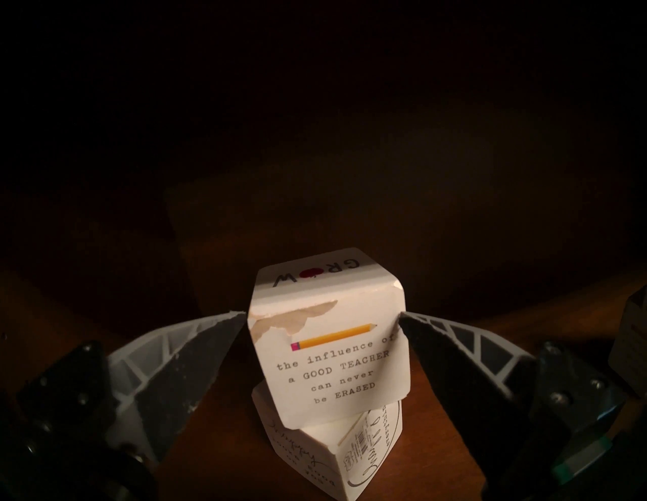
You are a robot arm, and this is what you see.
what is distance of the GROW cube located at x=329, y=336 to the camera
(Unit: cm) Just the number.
11.4
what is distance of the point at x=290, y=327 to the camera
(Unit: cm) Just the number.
11.1
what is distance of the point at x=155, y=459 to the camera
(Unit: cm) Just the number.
5.6
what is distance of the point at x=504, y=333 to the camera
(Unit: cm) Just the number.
26.7
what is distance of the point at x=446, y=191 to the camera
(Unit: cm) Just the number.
30.6
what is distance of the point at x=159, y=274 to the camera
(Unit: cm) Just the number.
26.8
